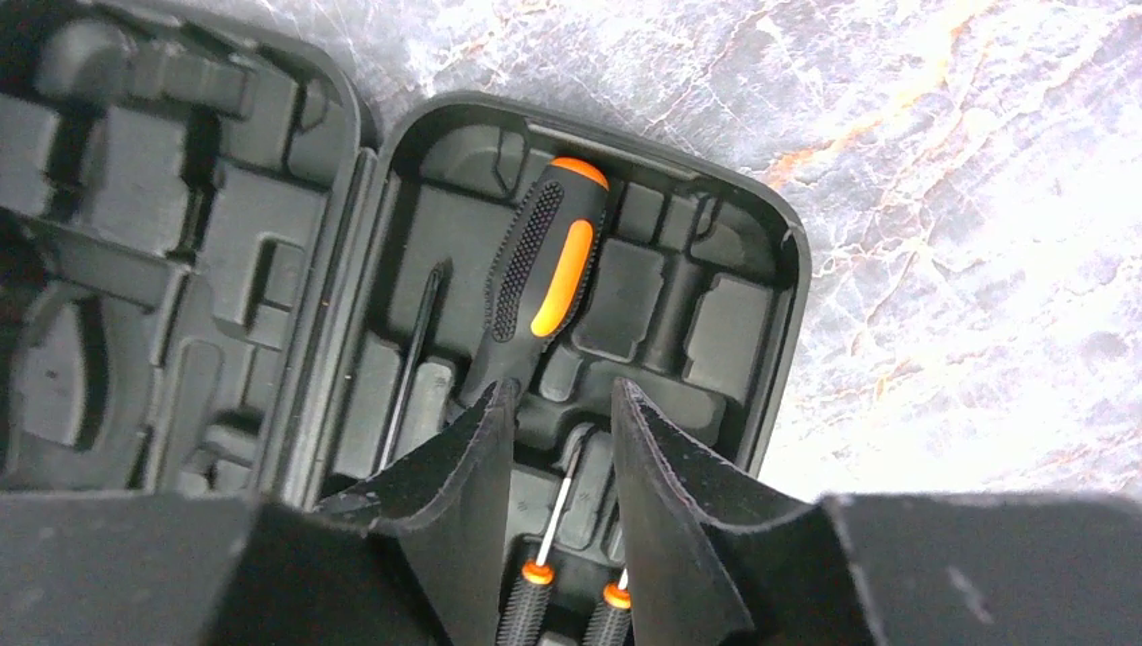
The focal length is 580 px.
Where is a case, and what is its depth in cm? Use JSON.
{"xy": [228, 234], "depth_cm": 20.4}
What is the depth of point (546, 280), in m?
0.185
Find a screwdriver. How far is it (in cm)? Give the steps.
Pixel: (540, 268)
Edge pixels: (491, 273), (578, 302)
Apparent span = sqrt((578 - 491)**2 + (302 - 273)**2) = 92 px
Actual span ~ 3.0 cm
Depth = focal length * actual span / apparent span = 580 * 3.0 / 92 = 18.9 cm
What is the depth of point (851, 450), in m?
0.217
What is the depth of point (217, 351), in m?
0.227
